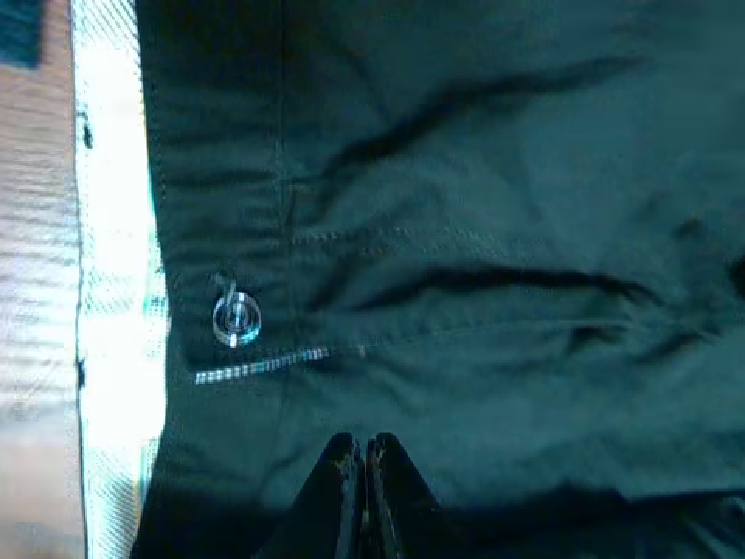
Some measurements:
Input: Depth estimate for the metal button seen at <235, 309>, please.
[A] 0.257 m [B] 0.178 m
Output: B
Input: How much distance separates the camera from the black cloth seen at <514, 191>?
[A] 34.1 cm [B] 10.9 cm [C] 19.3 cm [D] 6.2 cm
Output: C
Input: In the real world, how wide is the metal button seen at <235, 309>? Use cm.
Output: 1.6 cm
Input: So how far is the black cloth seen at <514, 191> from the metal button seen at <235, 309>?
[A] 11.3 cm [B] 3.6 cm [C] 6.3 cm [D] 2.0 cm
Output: A
